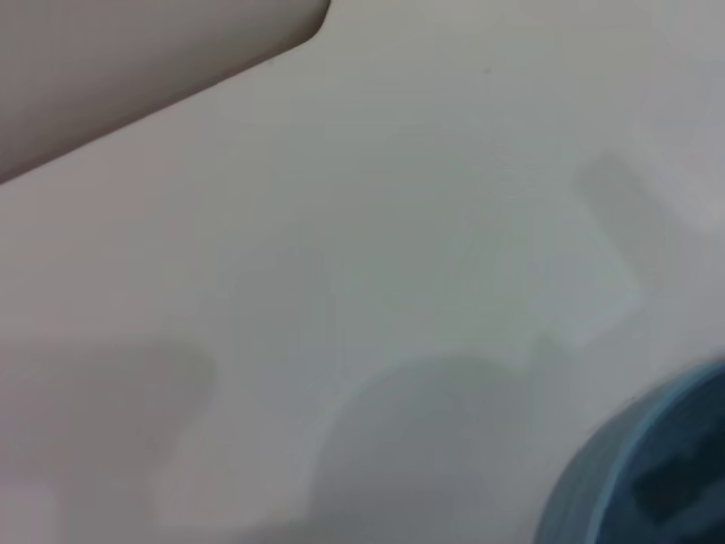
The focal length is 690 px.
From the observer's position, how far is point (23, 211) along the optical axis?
31.2cm

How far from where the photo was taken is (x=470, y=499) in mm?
297

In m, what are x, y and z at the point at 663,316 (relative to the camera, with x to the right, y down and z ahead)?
(0.166, 0.022, 0.374)

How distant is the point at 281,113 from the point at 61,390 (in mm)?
185

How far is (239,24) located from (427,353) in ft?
0.689

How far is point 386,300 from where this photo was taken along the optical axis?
336 mm

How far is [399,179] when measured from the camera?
1.235 feet

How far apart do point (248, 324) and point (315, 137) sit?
12.0 centimetres

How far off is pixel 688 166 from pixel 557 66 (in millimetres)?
105

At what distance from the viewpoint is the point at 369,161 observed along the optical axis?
0.377 metres

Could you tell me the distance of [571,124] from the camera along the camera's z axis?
1.420 feet

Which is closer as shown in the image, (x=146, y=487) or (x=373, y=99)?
(x=146, y=487)

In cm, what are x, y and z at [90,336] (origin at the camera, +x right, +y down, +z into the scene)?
(-11.1, 2.6, 29.1)

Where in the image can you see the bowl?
(633, 476)

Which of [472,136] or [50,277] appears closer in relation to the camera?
[50,277]

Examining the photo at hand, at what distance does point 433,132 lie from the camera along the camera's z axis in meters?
0.400

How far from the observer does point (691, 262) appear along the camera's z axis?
1.312 feet
